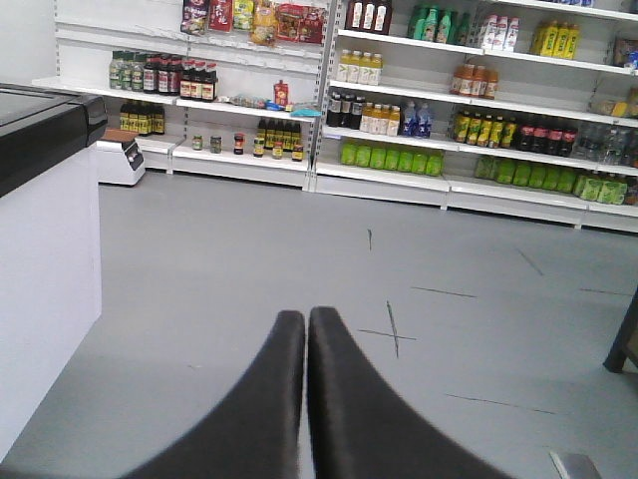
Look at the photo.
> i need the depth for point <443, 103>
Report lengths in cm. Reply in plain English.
Seen from the camera, point <443, 103> lies at a depth of 341.3 cm.
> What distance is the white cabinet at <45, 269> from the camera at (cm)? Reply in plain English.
The z-distance from the camera to the white cabinet at <45, 269> is 84.7 cm.
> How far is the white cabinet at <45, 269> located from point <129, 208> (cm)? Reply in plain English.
From the white cabinet at <45, 269> to point <129, 208> it is 183.5 cm.
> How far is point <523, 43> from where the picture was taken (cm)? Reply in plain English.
Point <523, 43> lies at roughly 325.3 cm from the camera.
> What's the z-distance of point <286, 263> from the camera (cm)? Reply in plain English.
The camera sees point <286, 263> at a depth of 223.6 cm.
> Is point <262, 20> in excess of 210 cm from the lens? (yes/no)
yes
